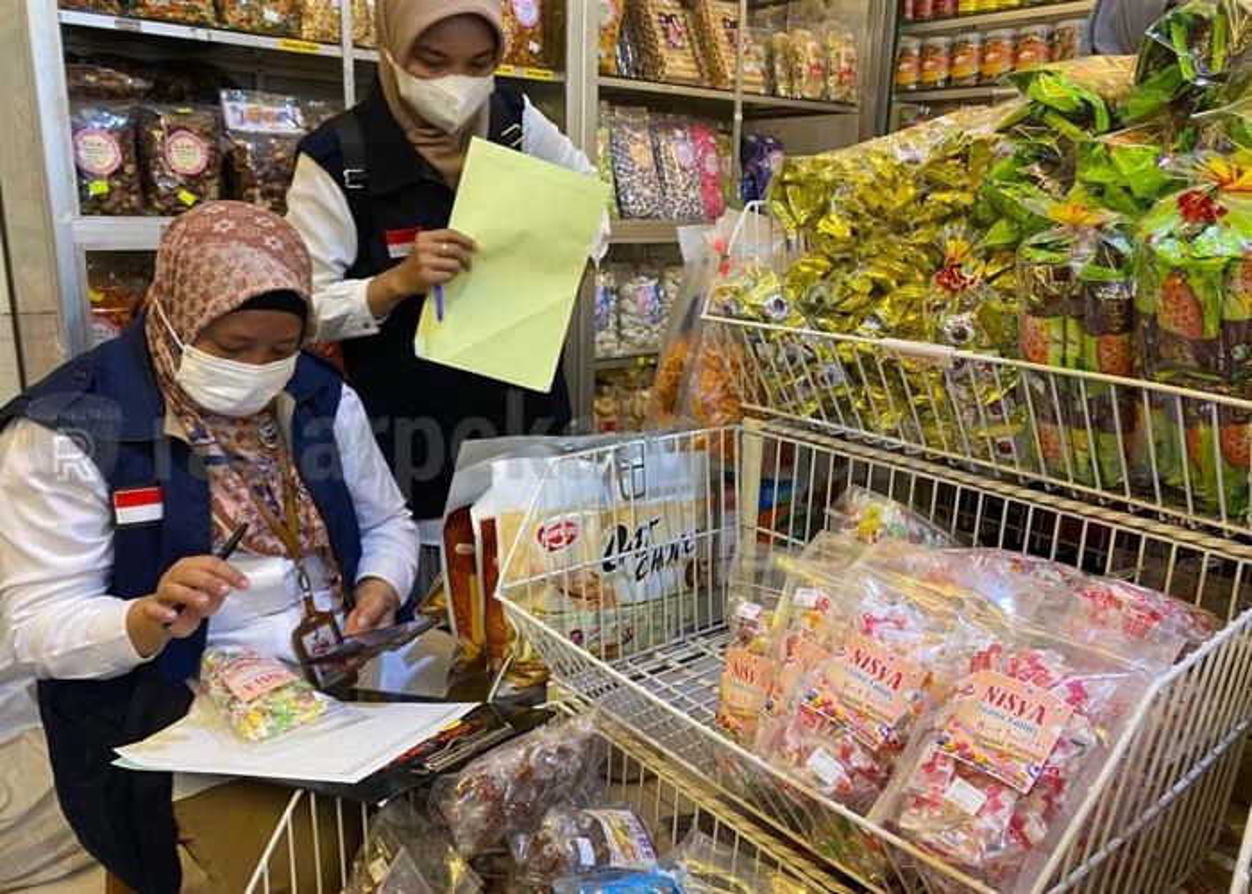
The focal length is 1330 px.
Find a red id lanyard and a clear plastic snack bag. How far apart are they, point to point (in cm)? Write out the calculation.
Red id lanyard: pixel (313, 619), depth ≈ 147.4 cm
Clear plastic snack bag: pixel (875, 683), depth ≈ 91.5 cm
Gap in the image plane ≈ 51.8 cm
Depth gap = 147.4 − 91.5 = 55.9 cm
Straight-line distance = √(gap in the image plane² + depth gap²) = √(51.8² + 55.9²) = 76.2 cm
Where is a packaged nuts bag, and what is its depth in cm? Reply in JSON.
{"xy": [262, 145], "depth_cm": 218.4}
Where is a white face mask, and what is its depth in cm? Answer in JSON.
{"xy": [228, 379], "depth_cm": 142.0}
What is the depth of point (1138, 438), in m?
0.99
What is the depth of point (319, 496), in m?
1.56
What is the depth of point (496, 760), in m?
1.10
